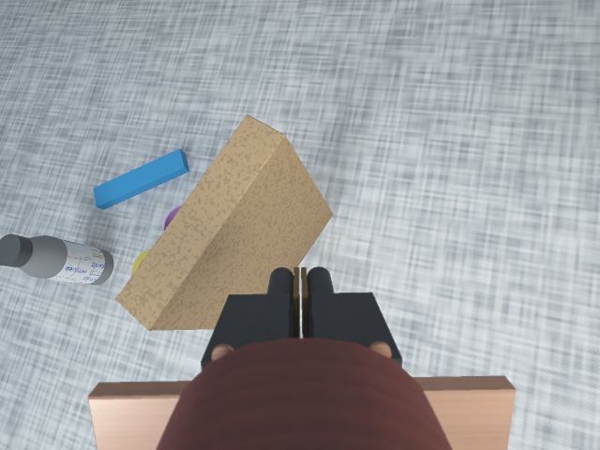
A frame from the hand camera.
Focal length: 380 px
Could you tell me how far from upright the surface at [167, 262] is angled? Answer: 90°.
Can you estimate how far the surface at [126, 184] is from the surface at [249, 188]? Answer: 295 mm.
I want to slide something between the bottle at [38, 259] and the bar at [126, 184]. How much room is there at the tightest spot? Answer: 51 mm.
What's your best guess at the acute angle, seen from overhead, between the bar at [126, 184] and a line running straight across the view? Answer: 19°.
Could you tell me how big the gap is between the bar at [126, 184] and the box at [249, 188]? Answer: 149 mm.
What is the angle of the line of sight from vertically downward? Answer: 21°.
